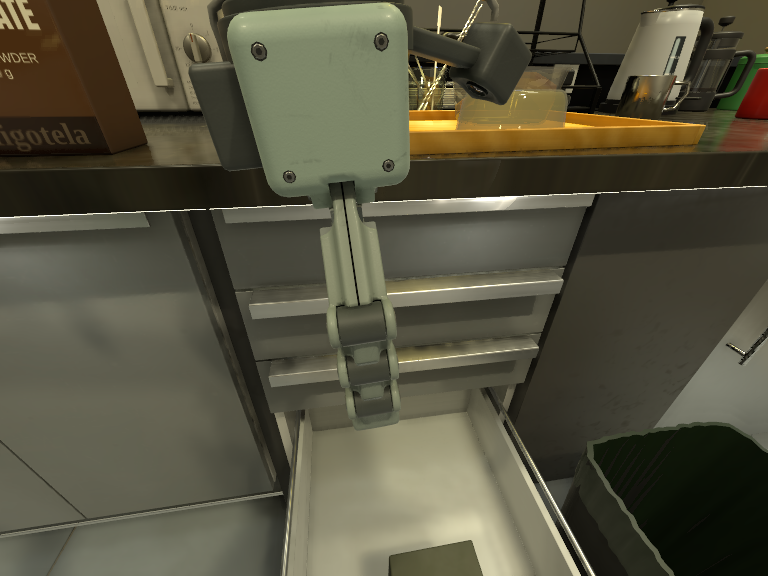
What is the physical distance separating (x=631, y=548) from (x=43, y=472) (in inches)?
37.63

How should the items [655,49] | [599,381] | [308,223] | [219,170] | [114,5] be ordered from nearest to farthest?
[219,170], [308,223], [114,5], [599,381], [655,49]

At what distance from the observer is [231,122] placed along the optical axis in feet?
0.385

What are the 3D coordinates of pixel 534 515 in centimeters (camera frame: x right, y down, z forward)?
(26.4, 40.0, 55.4)

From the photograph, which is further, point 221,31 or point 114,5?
point 114,5

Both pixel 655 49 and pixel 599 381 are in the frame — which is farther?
pixel 655 49

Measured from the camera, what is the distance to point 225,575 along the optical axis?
0.702m

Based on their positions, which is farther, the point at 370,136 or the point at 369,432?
the point at 369,432

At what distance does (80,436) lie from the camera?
53.1cm

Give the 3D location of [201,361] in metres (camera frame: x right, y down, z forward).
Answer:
(-0.280, 0.113, 0.484)

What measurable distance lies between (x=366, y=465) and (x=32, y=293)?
0.654 m

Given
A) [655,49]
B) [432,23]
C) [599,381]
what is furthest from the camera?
[432,23]

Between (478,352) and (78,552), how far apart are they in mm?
1031

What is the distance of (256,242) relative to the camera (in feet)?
1.302

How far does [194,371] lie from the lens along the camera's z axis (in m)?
0.493

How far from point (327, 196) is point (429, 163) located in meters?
0.217

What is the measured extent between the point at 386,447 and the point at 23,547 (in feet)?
2.903

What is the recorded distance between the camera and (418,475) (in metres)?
0.705

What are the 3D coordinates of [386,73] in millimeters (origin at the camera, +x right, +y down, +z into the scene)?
(1, -64, 94)

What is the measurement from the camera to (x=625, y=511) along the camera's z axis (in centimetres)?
43.8

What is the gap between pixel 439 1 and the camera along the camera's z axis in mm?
1212

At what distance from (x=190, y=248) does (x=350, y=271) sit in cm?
37.7

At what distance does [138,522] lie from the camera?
0.787 meters
